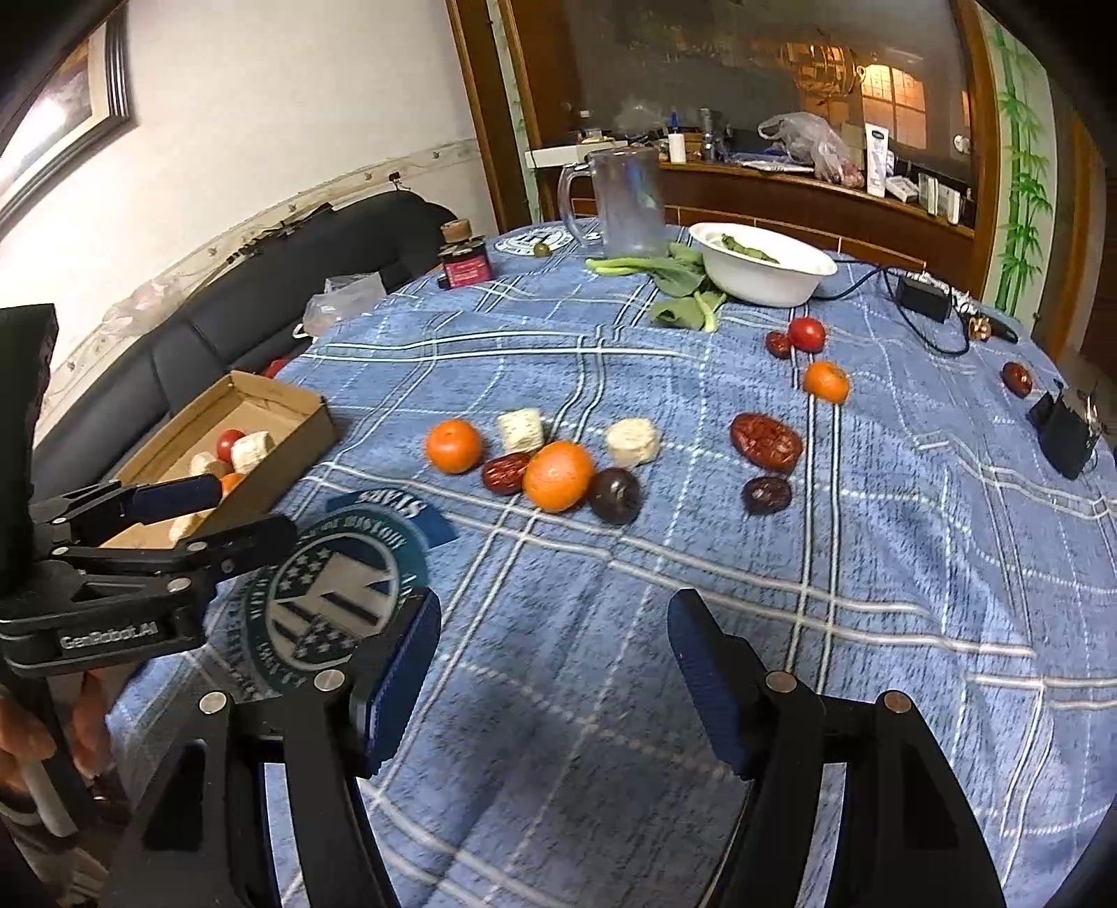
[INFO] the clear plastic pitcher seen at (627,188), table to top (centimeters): 13.4
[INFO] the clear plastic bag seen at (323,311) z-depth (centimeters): 71.8
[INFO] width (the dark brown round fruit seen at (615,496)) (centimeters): 2.5
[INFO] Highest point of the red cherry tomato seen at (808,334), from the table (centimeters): 2.1
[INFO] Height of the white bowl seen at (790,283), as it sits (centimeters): 5.0
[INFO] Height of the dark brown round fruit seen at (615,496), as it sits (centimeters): 2.3
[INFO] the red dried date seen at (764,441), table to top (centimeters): 2.1
